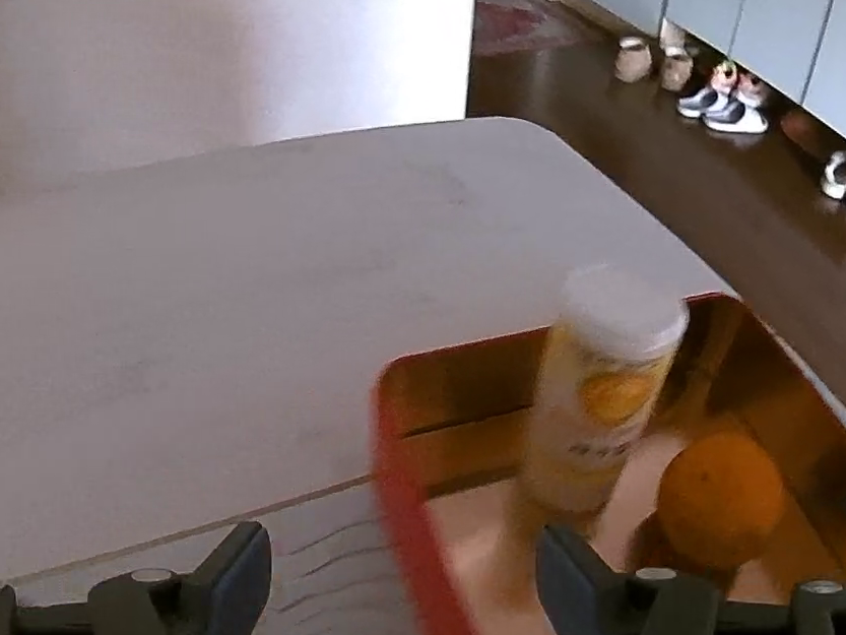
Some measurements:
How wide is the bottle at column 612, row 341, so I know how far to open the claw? 1.8in
